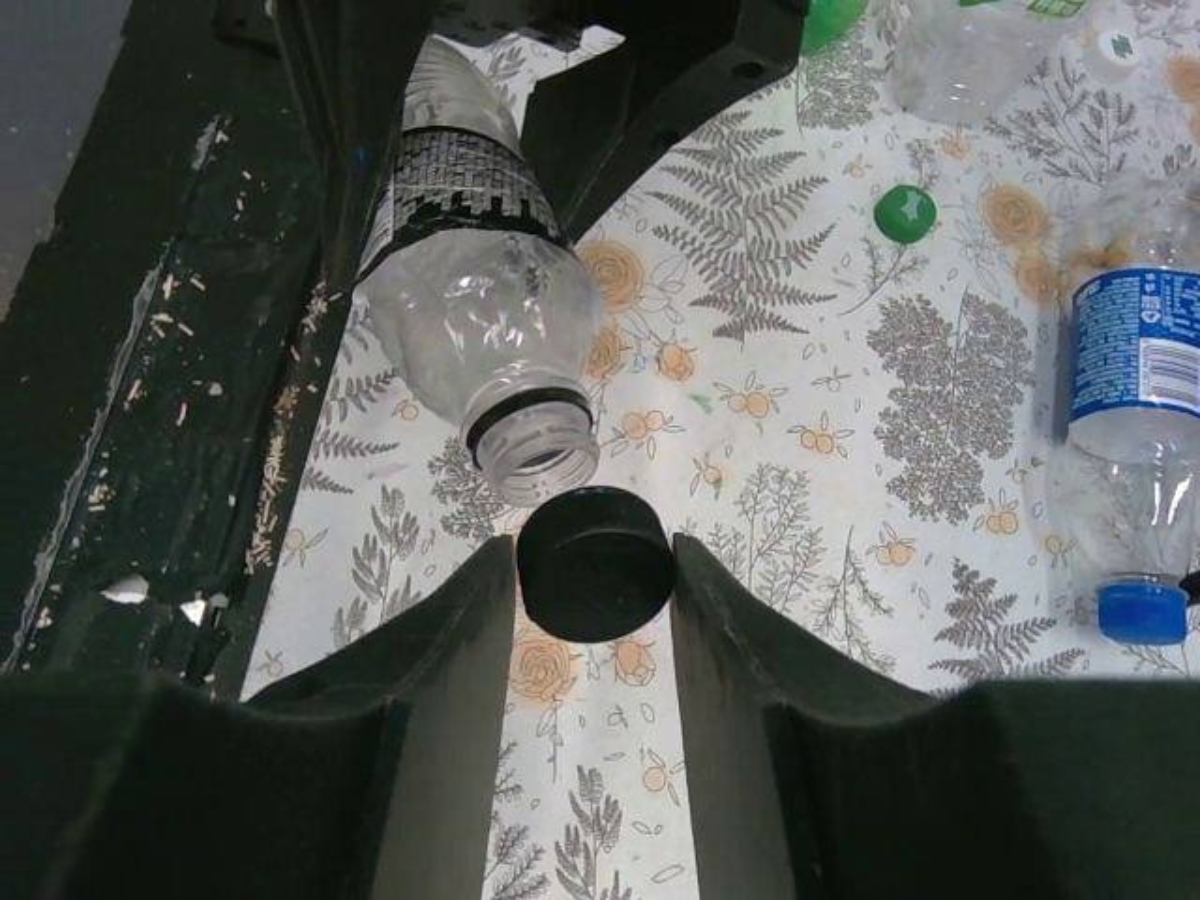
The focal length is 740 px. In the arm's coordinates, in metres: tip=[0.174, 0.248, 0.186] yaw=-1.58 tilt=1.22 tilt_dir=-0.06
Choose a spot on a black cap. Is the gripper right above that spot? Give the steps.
Black cap: at (593, 552)
Where the gripper would land: (593, 552)
Offset right in the picture ~ -0.001 m
Offset up in the picture ~ -0.001 m
Picture right, in the arm's axes = (cos(yaw), sin(yaw)) = (cos(-1.58), sin(-1.58)) = (-0.009, -1.000)
Picture up, in the arm's axes = (-sin(yaw), cos(yaw)) = (1.000, -0.009)
Move = offset right * picture right + offset up * picture up = -0.001 * (-0.009, -1.000) + (-0.001) * (1.000, -0.009) = (-0.001, 0.001) m
Target = tip + move = (0.174, 0.248) + (-0.001, 0.001) = (0.173, 0.249) m
Distance to move = sqrt((-0.001)**2 + 0.001**2) = 0.001 m
Lined up (within 0.02 m)? 0.001 < 0.02, so yes
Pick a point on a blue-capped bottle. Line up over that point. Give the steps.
Blue-capped bottle: at (1127, 467)
Where the gripper would land: (593, 552)
Offset right in the picture ~ 0.262 m
Offset up in the picture ~ 0.076 m
Picture right, in the arm's axes = (cos(yaw), sin(yaw)) = (cos(-1.58), sin(-1.58)) = (-0.009, -1.000)
Picture up, in the arm's axes = (-sin(yaw), cos(yaw)) = (1.000, -0.009)
Move = offset right * picture right + offset up * picture up = 0.262 * (-0.009, -1.000) + 0.076 * (1.000, -0.009) = (0.074, -0.263) m
Target = tip + move = (0.174, 0.248) + (0.074, -0.263) = (0.248, -0.015) m
Distance to move = sqrt(0.074**2 + (-0.263)**2) = 0.273 m
Lined up before the move (within 0.02 m)? 0.273 >= 0.02, so no
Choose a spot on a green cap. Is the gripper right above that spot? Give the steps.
Green cap: at (906, 210)
Where the gripper would land: (593, 552)
Offset right in the picture ~ 0.181 m
Offset up in the picture ~ 0.219 m
Picture right, in the arm's axes = (cos(yaw), sin(yaw)) = (cos(-1.58), sin(-1.58)) = (-0.009, -1.000)
Picture up, in the arm's axes = (-sin(yaw), cos(yaw)) = (1.000, -0.009)
Move = offset right * picture right + offset up * picture up = 0.181 * (-0.009, -1.000) + 0.219 * (1.000, -0.009) = (0.217, -0.183) m
Target = tip + move = (0.174, 0.248) + (0.217, -0.183) = (0.391, 0.065) m
Distance to move = sqrt(0.217**2 + (-0.183)**2) = 0.284 m
Lined up (within 0.02 m)? 0.284 >= 0.02, so no
